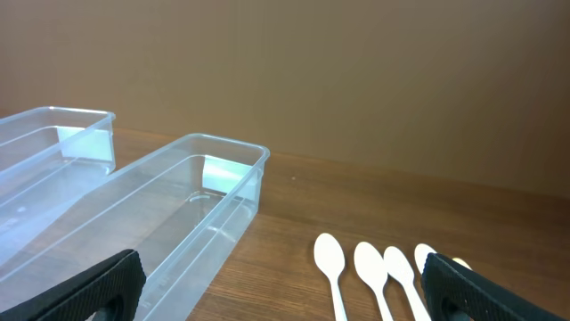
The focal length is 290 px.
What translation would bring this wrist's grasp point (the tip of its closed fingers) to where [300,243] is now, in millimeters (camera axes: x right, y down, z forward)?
(24, 77, 287)

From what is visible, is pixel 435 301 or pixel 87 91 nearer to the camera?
pixel 435 301

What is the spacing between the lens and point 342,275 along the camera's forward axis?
34.0cm

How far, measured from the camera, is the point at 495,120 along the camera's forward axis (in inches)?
21.05

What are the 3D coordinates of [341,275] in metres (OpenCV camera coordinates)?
(0.070, 0.137, 0.341)

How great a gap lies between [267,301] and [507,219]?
0.439 meters

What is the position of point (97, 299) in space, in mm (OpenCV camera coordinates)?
(-47, 35, 72)

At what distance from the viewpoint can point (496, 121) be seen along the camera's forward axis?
53.4 centimetres

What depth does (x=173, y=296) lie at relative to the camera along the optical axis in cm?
23.8

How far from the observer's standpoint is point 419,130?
567mm

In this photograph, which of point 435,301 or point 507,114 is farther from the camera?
point 507,114

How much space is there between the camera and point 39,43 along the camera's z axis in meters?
0.635

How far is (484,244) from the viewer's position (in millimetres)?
416

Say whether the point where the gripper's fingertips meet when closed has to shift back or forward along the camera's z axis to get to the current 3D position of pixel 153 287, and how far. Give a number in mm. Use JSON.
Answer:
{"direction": "forward", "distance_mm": 104}

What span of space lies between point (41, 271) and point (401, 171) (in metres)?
0.601

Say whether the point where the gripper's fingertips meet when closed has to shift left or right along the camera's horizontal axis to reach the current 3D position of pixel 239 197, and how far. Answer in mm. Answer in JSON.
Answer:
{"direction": "left", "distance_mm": 49}

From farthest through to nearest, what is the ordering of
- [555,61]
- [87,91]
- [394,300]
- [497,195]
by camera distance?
[87,91]
[497,195]
[555,61]
[394,300]

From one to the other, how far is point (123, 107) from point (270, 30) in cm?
39.2

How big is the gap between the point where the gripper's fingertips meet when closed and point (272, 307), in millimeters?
229

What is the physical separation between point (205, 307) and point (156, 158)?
0.194 m

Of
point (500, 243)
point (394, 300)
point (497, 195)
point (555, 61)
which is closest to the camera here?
point (394, 300)

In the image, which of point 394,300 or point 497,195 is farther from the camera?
point 497,195

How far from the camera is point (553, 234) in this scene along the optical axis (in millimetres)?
459

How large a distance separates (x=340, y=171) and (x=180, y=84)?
15.16 inches

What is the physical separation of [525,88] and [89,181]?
76.0 centimetres

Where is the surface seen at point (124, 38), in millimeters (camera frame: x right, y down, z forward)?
(-328, -251, 595)

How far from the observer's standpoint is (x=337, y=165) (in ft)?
2.001
